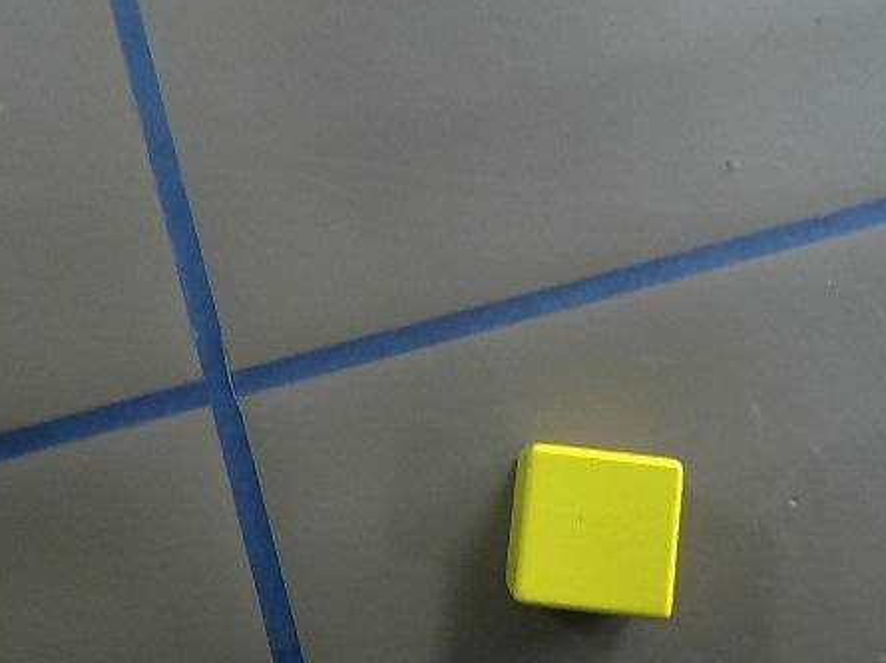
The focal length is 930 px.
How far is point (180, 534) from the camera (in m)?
0.323
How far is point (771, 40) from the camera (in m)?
0.366
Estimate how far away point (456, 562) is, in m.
0.329
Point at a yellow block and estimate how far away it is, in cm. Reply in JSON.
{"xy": [600, 530], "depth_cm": 28.6}
